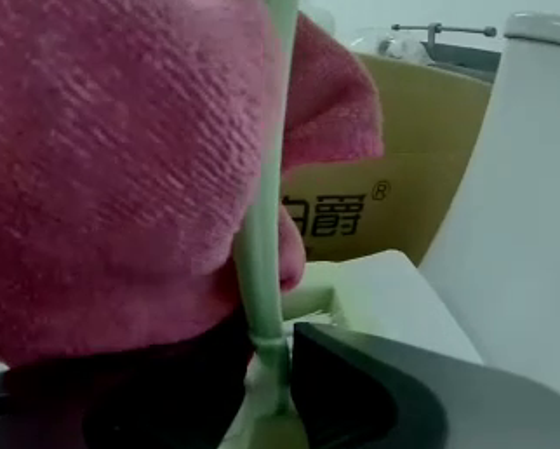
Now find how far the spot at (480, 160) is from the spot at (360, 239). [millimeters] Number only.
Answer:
240
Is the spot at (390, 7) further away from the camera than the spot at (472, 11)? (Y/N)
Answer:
Y
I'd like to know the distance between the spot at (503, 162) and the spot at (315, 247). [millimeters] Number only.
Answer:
294
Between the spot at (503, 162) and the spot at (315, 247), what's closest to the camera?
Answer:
spot at (503, 162)
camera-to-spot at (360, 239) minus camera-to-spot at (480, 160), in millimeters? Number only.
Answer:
210
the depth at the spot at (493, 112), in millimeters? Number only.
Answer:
213
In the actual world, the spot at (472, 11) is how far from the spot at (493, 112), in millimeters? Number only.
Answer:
384
